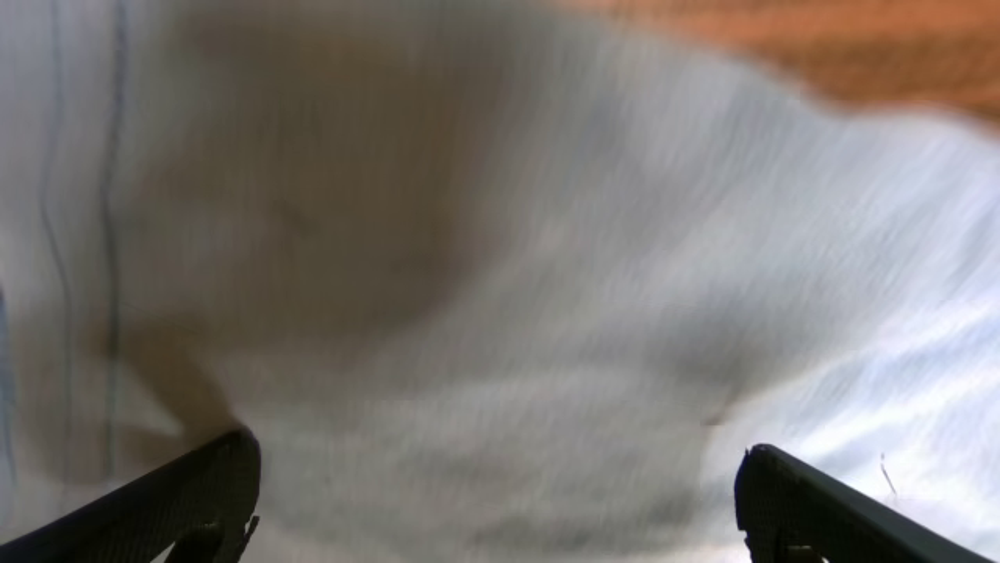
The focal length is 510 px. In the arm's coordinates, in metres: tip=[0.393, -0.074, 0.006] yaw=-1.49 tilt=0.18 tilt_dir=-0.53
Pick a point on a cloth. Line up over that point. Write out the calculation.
Cloth: at (471, 240)
Going straight down, the gripper lands at: (492, 438)
Offset right in the image ~ -0.004 m
Offset up in the image ~ 0.041 m
Image right, in the arm's axes = (cos(yaw), sin(yaw)) = (cos(-1.49), sin(-1.49)) = (0.081, -0.997)
Image up, in the arm's axes = (-sin(yaw), cos(yaw)) = (0.997, 0.081)
Move = offset right * image right + offset up * image up = -0.004 * (0.081, -0.997) + 0.041 * (0.997, 0.081) = (0.041, 0.007) m
Goal = tip + move = (0.393, -0.074) + (0.041, 0.007) = (0.434, -0.067) m
Distance to move = sqrt(0.041**2 + 0.007**2) = 0.042 m
Lined up before moving (within 0.02 m)? 0.042 >= 0.02, so no
